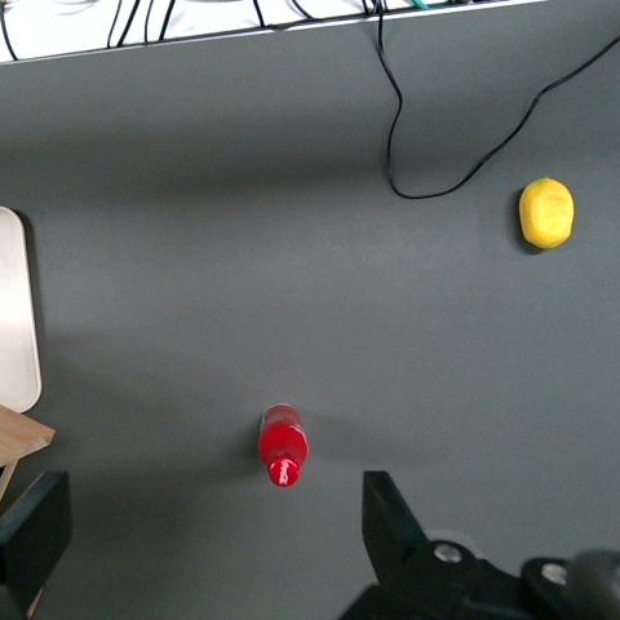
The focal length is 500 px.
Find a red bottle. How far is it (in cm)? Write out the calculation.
Position in the image: (283, 446)
Opposite edges: (258, 445), (306, 445)
Size in pixels = 306 - 258 = 48 px
Actual size: about 4.8 cm
Distance = focal length * actual size / size in pixels = 500 * 4.8 / 48 = 50.0 cm
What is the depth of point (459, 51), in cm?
61.6
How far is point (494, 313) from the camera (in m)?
0.614
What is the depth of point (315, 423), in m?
0.627
